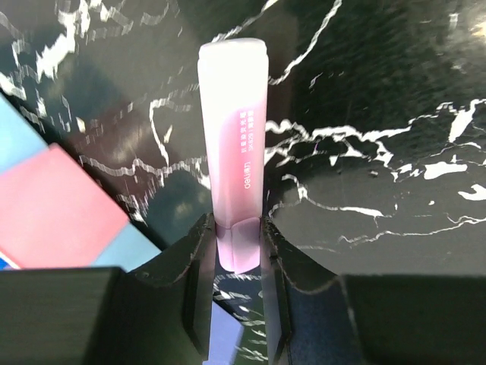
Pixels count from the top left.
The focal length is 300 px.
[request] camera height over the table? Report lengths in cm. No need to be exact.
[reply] 12 centimetres
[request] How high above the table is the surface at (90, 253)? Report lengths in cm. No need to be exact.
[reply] 4 centimetres
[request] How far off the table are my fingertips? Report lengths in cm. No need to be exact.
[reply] 2 centimetres
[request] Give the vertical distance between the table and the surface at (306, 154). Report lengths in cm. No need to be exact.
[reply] 0 centimetres
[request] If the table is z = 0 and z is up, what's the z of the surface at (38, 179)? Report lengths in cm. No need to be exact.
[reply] 3 centimetres
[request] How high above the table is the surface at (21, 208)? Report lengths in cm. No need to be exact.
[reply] 5 centimetres
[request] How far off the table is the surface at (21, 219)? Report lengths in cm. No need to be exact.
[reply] 5 centimetres
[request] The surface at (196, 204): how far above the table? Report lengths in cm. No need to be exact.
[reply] 0 centimetres
